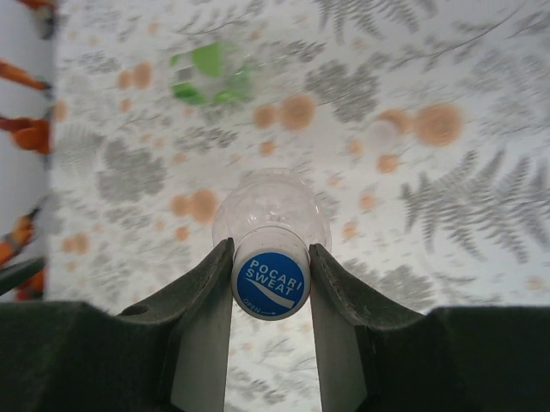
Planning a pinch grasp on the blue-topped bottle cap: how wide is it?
2.7 centimetres.
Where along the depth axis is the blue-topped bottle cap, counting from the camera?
11.9 centimetres.
